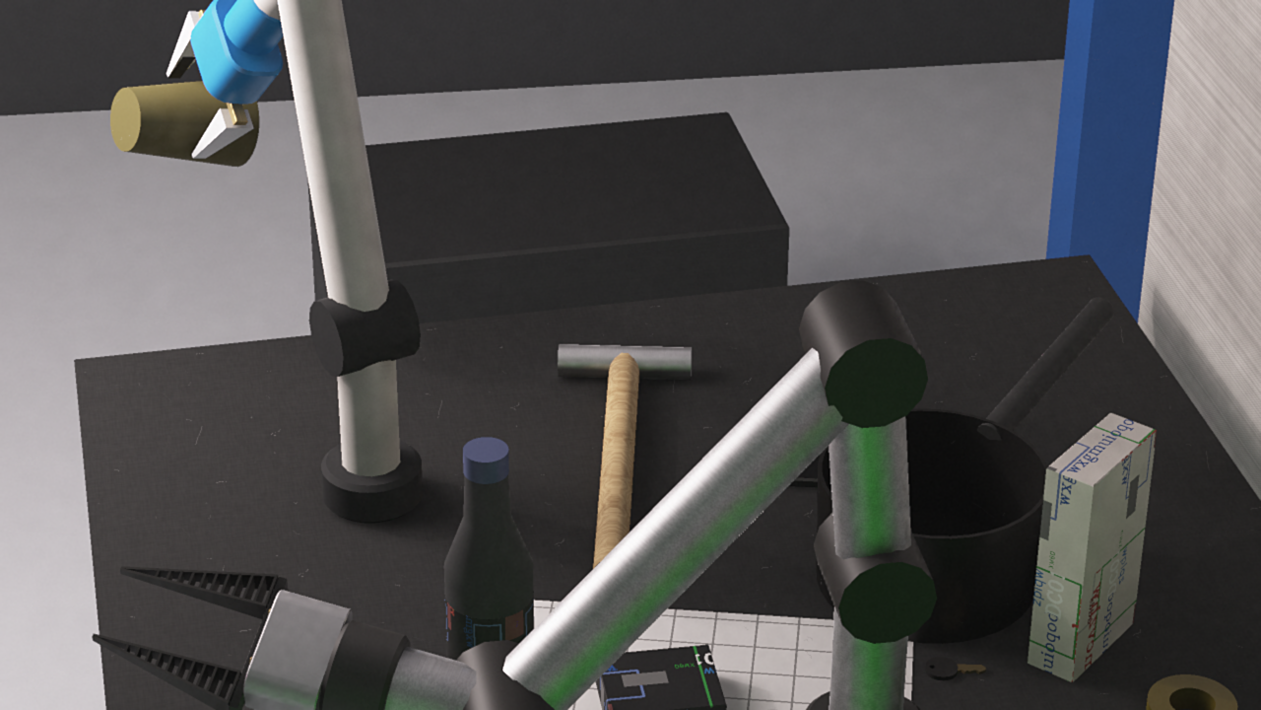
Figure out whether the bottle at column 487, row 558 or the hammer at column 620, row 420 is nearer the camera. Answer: bottle
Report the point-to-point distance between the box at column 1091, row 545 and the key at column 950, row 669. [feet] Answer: 0.5
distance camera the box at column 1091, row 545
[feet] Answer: 6.6
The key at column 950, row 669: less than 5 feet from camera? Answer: no
